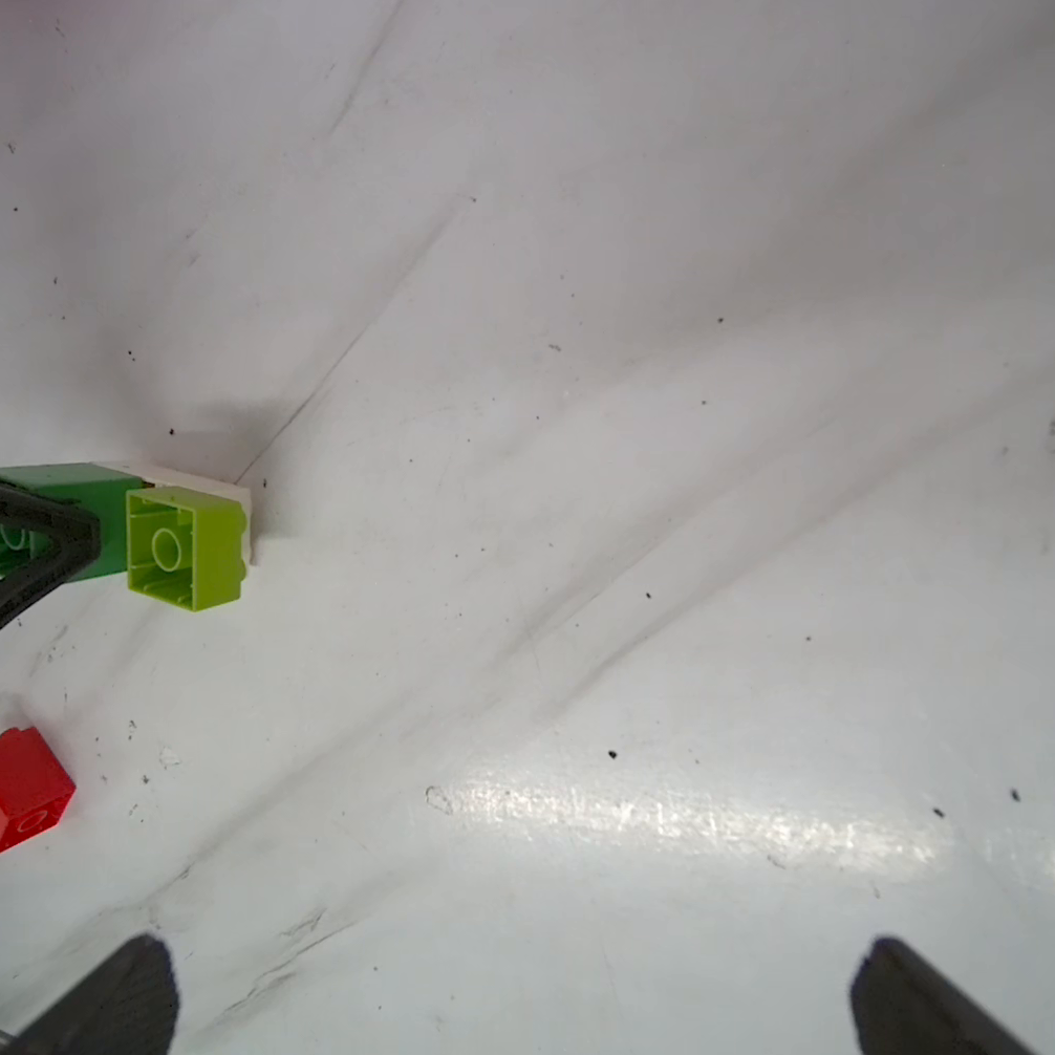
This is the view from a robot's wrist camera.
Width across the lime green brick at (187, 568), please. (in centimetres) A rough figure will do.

4 centimetres

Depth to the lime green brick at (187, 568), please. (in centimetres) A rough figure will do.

23 centimetres

